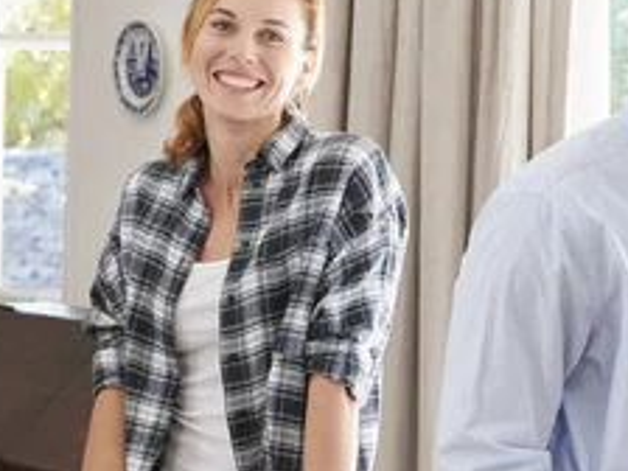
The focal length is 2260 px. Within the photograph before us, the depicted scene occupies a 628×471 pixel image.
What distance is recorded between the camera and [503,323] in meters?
2.24

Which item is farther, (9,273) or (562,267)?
(9,273)

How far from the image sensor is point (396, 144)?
4.63 m

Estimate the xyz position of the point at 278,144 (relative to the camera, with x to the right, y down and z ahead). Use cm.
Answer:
(-4, -11, 279)

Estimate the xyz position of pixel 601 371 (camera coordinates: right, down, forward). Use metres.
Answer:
(0.29, 0.14, 2.30)

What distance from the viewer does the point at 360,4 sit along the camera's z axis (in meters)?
4.69

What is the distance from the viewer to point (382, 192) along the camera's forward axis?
9.01 feet

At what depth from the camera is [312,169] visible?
8.99 feet

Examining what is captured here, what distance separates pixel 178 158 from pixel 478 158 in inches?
65.2

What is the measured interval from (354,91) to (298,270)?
6.65 feet

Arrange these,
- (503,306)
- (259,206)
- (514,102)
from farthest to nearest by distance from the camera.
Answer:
(514,102)
(259,206)
(503,306)

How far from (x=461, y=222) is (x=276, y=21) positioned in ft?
5.81

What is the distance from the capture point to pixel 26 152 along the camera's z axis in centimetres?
635

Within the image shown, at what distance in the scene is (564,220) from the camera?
2276 millimetres

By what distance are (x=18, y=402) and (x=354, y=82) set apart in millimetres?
963

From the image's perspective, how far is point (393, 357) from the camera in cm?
465

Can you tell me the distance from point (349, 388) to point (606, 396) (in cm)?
45

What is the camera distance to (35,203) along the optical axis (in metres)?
6.33

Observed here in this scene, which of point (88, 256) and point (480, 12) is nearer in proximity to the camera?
point (480, 12)

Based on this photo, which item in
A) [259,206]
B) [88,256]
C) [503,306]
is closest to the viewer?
[503,306]

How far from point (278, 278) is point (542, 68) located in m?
1.81

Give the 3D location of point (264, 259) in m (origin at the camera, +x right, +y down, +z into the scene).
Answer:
(-0.06, 0.03, 2.73)

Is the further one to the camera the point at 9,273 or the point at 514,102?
the point at 9,273
